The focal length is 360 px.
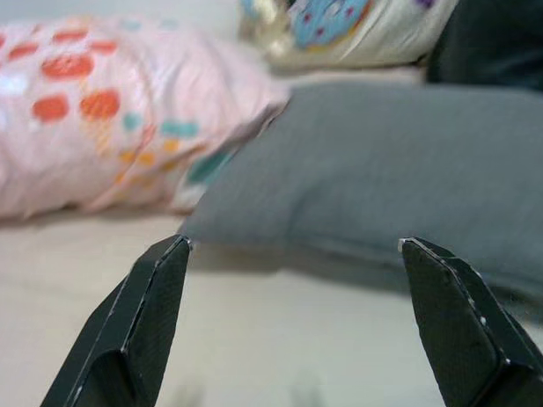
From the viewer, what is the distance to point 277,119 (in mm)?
341

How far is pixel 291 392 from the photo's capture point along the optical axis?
0.811ft

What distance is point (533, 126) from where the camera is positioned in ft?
0.938

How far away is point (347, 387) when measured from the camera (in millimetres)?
250

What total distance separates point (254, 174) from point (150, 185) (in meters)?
0.112

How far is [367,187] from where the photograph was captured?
0.265m

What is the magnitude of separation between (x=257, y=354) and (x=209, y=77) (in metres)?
0.251

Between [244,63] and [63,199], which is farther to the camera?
[244,63]

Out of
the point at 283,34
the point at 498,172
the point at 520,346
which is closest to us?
the point at 520,346

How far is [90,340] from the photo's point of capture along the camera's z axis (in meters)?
0.067

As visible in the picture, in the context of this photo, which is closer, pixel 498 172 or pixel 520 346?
pixel 520 346

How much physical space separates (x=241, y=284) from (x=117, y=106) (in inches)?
7.66

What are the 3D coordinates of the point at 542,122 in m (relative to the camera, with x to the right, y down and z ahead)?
(0.220, -0.066, 0.289)

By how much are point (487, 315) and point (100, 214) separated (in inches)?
14.83

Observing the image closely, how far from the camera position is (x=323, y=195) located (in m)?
0.267

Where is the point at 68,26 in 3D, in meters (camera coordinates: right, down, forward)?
(-0.218, -0.189, 0.382)

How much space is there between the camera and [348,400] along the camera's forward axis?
0.245 m

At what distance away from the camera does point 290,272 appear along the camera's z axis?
318 mm

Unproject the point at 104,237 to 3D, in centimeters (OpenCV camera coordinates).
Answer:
(-16.5, 3.4, 35.2)

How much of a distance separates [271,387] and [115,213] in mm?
239

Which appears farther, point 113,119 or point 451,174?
point 113,119

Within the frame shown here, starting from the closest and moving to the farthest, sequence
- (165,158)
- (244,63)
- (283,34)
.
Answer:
(165,158)
(244,63)
(283,34)

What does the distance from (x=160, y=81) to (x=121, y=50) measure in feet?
0.207
